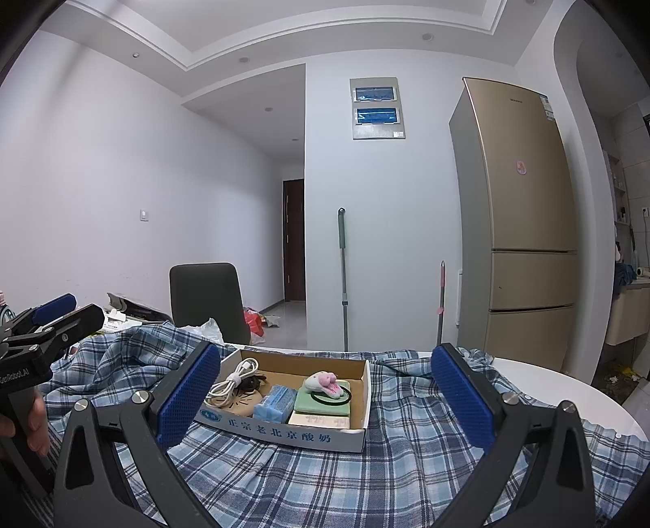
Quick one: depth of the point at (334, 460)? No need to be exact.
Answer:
22 cm
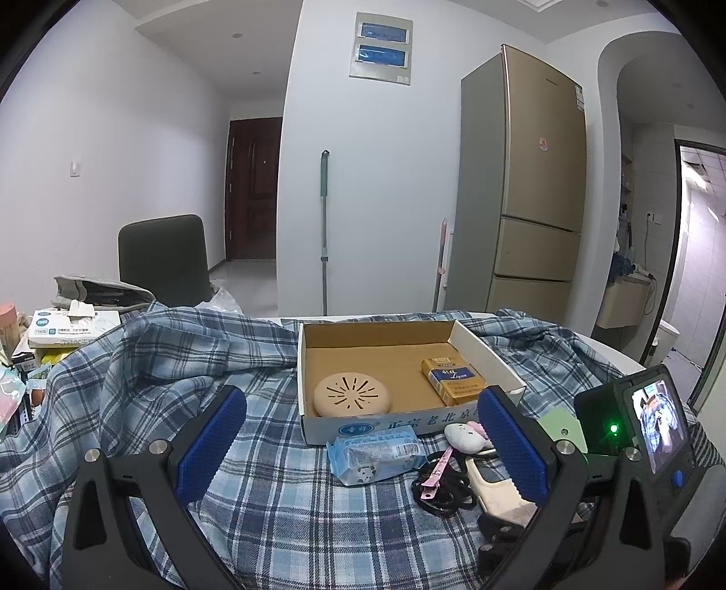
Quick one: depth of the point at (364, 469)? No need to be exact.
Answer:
19 cm
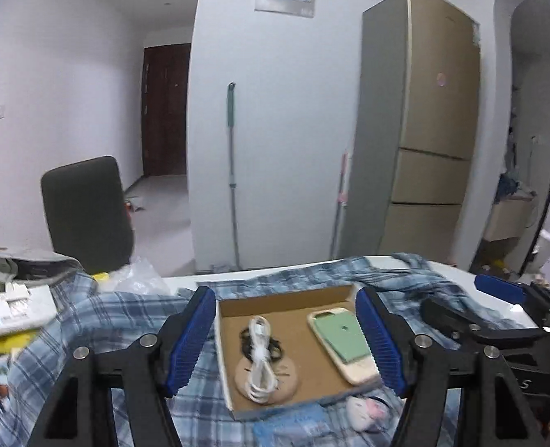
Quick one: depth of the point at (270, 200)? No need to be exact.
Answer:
147 cm
